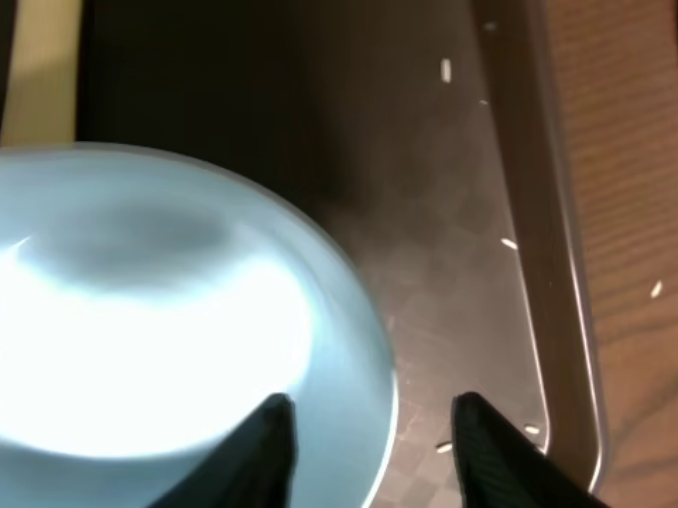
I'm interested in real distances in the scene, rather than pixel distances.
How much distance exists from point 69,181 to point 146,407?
69 millimetres

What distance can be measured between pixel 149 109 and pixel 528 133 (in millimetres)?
113

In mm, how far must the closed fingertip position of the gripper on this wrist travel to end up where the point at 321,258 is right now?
46

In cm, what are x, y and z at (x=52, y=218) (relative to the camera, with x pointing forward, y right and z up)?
(11.2, -6.7, 0.8)

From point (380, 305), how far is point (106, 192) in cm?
8.4

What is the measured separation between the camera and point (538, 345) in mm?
160

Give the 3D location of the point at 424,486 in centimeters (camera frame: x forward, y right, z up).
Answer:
(16.8, 3.2, -8.6)

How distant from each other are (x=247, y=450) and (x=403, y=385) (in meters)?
0.098

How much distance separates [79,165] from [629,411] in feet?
0.669

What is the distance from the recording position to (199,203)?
0.117 metres

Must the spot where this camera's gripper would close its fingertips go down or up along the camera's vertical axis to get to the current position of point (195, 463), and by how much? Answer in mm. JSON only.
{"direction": "down", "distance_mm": 31}

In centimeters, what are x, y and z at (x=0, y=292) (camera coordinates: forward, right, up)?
(12.0, -8.4, -1.0)

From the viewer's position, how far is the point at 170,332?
0.132 meters

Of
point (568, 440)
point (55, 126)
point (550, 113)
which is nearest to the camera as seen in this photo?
point (55, 126)

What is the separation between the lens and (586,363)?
0.156 m

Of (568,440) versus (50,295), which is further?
(568,440)

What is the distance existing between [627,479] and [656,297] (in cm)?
8.0

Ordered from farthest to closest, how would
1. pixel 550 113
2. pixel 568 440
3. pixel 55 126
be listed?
pixel 568 440, pixel 550 113, pixel 55 126

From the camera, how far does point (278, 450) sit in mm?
83

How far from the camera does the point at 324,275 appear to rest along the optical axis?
0.127 metres

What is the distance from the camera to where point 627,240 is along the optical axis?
0.158 m

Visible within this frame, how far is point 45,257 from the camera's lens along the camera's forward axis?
0.388 feet

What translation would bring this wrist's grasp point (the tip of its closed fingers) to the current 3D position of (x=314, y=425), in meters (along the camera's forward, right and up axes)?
(0.034, -0.012, -0.014)

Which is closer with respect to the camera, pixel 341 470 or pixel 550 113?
pixel 341 470

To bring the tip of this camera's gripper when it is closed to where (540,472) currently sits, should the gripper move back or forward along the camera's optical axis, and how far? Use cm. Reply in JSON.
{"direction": "back", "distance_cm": 3.6}

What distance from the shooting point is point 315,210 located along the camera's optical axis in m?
0.141
